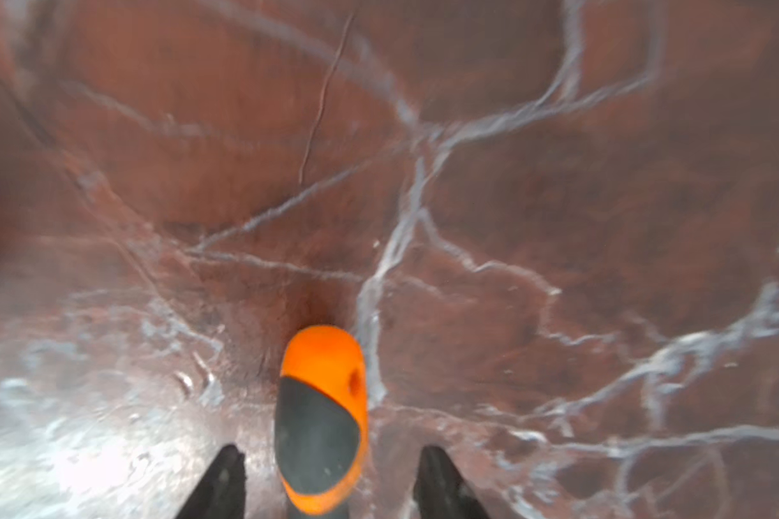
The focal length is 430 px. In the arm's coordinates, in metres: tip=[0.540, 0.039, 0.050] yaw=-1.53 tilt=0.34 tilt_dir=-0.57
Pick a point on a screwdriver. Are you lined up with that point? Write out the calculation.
Screwdriver: pixel (323, 380)
Spot straight below the gripper: (312, 434)
Gap right in the image ≈ 0.003 m
Gap up in the image ≈ 0.010 m
Image right, in the arm's axes = (cos(yaw), sin(yaw)) = (cos(-1.53), sin(-1.53)) = (0.041, -0.999)
Image up, in the arm's axes = (-sin(yaw), cos(yaw)) = (0.999, 0.041)
Move = gap right * image right + gap up * image up = 0.003 * (0.041, -0.999) + 0.010 * (0.999, 0.041) = (0.010, -0.003) m
New position = tip + move = (0.540, 0.039) + (0.010, -0.003) = (0.550, 0.036) m
Distance to move = sqrt(0.010^2 + (-0.003)^2) = 0.010 m
Lined up (within 0.02 m)? 0.010 < 0.02, so yes
